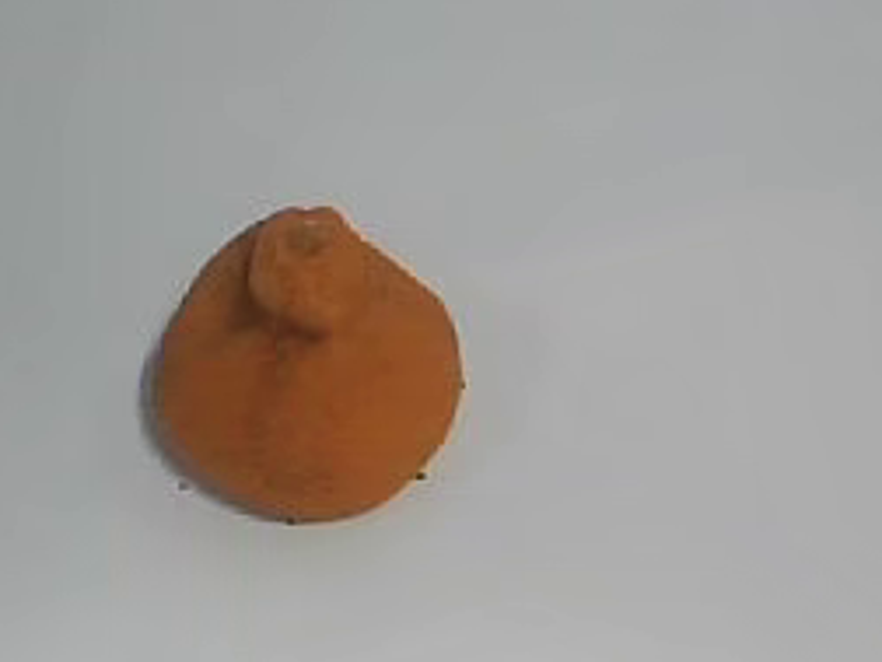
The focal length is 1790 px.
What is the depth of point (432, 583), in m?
0.451
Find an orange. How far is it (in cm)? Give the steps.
Location: (309, 369)
Opposite edges: (210, 496), (401, 264)
Size in pixels = sqrt((401 - 210)**2 + (496 - 264)**2) = 301 px
Actual size ~ 7.9 cm
Depth = focal length * actual size / size in pixels = 1790 * 7.9 / 301 = 47.0 cm
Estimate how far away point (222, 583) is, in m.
0.455
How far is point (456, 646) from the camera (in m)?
0.437
